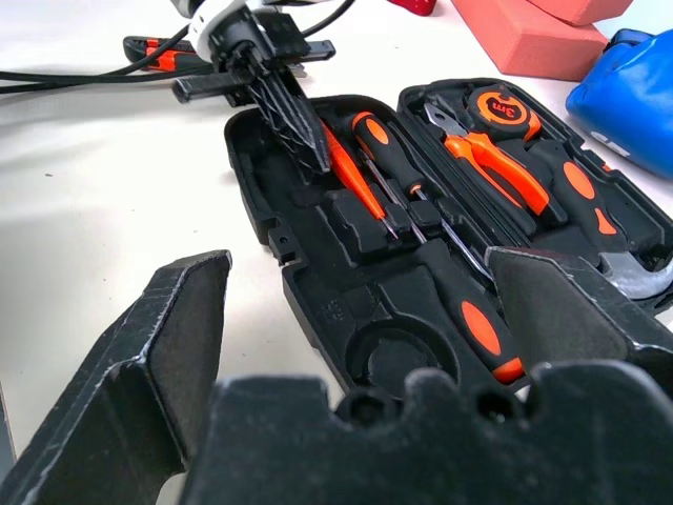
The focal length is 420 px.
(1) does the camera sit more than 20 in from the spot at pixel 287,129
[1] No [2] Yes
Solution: 1
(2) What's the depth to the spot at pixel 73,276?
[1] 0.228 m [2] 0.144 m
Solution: 1
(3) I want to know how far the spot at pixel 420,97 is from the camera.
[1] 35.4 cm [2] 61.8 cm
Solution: 1
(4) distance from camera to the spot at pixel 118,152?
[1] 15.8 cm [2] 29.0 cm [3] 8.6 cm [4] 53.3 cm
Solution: 2
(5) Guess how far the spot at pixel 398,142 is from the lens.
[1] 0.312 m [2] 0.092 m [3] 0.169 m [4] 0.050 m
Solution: 1
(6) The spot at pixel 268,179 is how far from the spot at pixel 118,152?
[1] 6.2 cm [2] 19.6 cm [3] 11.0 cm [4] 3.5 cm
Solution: 3
